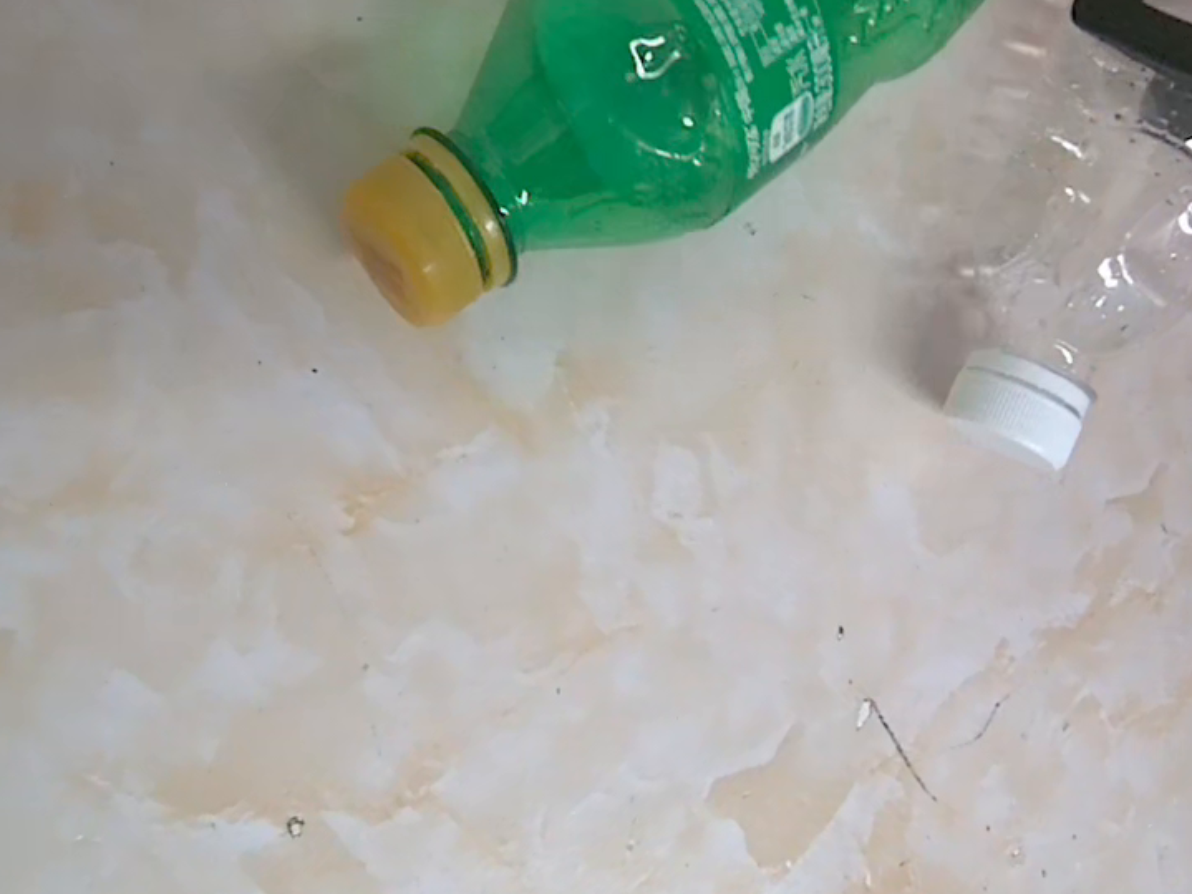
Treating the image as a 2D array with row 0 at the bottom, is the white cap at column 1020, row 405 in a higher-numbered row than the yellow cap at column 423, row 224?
no

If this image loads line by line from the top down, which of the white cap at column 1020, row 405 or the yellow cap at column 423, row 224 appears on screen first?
the yellow cap

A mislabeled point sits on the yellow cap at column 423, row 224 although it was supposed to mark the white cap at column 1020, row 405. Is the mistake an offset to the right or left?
left

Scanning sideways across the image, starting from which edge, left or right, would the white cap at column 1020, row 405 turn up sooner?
right

